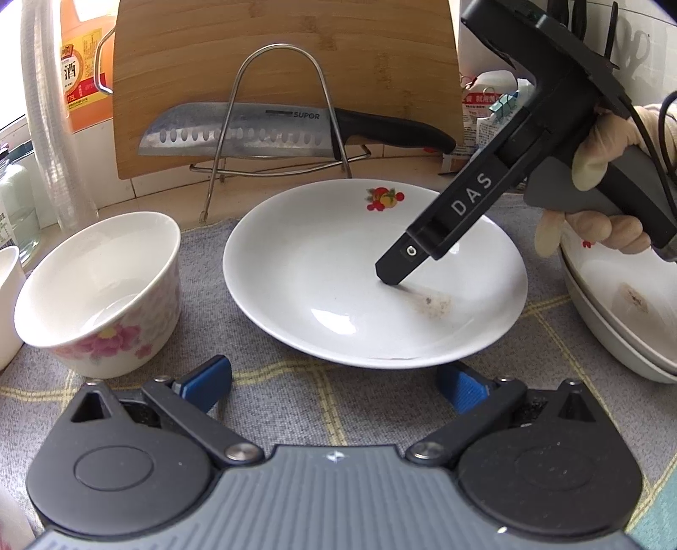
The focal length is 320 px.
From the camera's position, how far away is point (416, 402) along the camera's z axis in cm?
13.7

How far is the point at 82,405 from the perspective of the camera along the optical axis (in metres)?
0.065

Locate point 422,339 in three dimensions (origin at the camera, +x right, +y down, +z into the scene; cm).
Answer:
(4.5, 2.9, 16.0)

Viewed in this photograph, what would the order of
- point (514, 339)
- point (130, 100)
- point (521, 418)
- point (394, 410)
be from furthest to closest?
1. point (130, 100)
2. point (514, 339)
3. point (394, 410)
4. point (521, 418)

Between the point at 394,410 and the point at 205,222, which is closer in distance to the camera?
the point at 394,410

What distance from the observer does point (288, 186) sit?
12.29 inches

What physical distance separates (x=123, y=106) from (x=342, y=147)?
20.5cm

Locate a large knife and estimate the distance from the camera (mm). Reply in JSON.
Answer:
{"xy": [262, 135], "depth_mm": 241}

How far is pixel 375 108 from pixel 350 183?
8.9cm

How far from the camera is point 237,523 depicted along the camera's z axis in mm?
40

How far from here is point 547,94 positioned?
3.69 inches

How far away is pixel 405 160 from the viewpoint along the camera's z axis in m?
0.386

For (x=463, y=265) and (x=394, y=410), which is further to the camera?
(x=463, y=265)

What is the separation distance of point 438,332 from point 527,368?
0.058m

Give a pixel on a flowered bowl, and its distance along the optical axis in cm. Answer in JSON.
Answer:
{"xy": [97, 288], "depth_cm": 16.2}

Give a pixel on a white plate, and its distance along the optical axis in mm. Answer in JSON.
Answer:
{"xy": [338, 270], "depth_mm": 202}

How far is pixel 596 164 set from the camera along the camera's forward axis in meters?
0.107

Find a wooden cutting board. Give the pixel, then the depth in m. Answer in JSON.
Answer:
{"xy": [287, 63], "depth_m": 0.226}

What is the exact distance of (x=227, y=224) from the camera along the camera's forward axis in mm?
247

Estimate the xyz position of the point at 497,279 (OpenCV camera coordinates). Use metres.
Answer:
(0.096, -0.003, 0.172)

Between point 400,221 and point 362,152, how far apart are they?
85 millimetres
